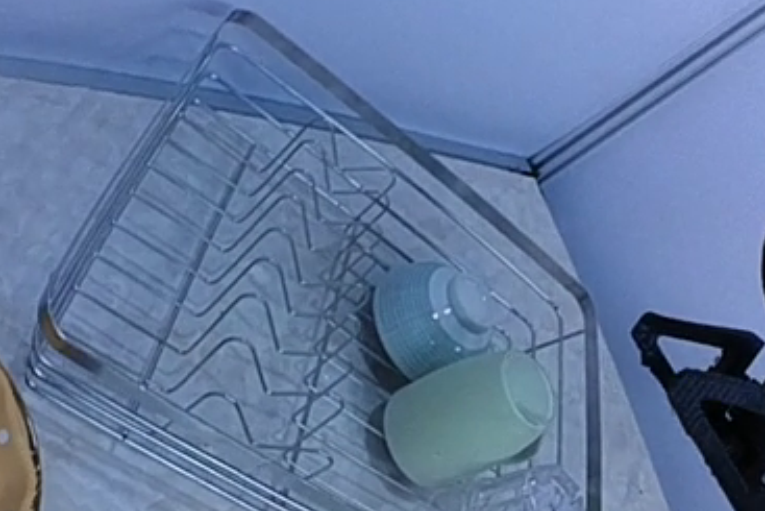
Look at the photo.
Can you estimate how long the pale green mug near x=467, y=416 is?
Around 12 centimeters

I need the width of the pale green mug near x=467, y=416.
Around 7 centimeters

